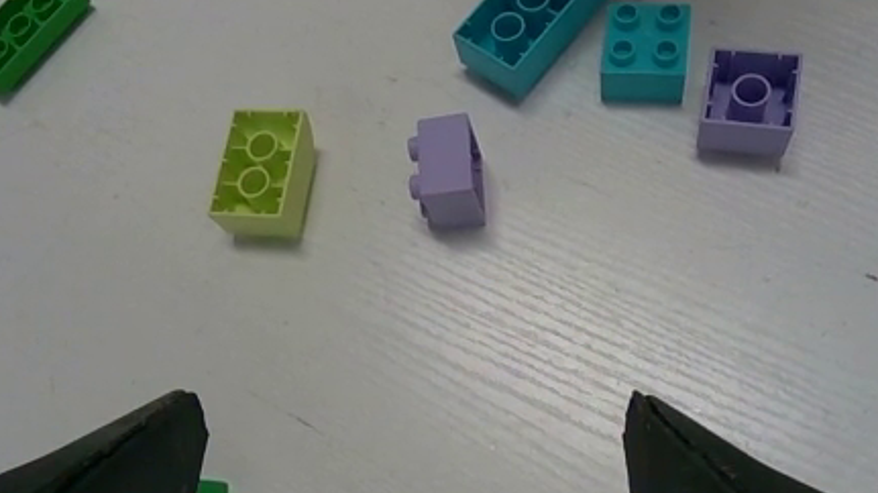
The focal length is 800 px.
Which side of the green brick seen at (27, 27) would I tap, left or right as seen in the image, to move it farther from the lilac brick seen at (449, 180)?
right
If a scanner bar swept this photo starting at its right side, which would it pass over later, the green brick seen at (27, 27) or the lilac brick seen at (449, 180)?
the green brick
